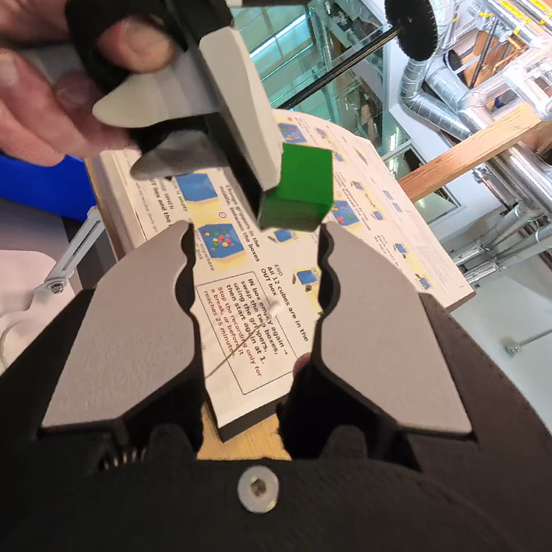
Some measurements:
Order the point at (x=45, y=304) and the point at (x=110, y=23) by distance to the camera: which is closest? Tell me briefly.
The point at (x=110, y=23) is closer.

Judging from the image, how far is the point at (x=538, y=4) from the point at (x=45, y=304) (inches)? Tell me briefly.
I get 137 in.

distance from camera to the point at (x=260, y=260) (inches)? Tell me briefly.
About 11 in.

